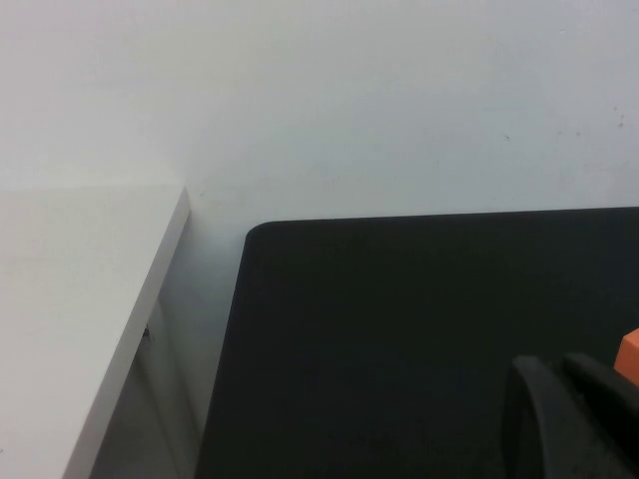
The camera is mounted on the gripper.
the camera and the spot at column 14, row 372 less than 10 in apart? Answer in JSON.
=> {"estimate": false}
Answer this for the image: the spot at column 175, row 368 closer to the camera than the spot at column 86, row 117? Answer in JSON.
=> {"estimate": false}
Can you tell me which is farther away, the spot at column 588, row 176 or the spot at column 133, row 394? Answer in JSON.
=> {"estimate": "spot at column 133, row 394"}
